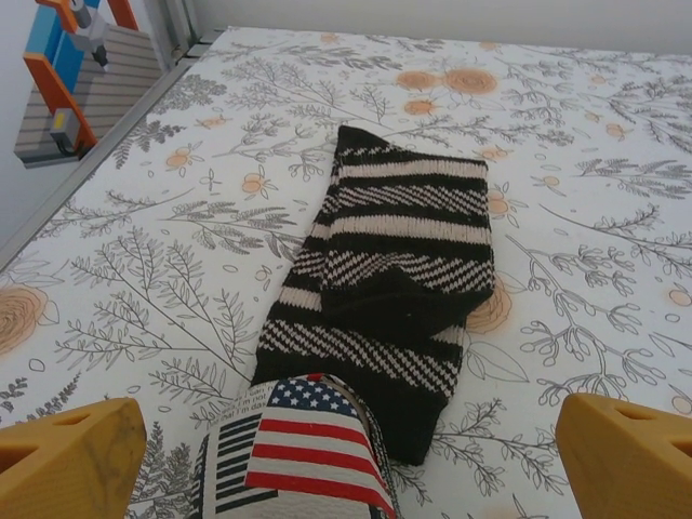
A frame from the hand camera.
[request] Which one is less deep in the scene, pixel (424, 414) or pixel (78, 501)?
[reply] pixel (78, 501)
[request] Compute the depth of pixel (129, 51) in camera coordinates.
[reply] approximately 39.2 cm
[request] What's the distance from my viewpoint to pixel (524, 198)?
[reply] approximately 23.8 cm
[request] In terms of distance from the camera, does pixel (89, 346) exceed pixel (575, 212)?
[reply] no
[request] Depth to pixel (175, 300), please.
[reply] approximately 20.1 cm
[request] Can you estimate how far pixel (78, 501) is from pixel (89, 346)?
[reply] approximately 13.4 cm
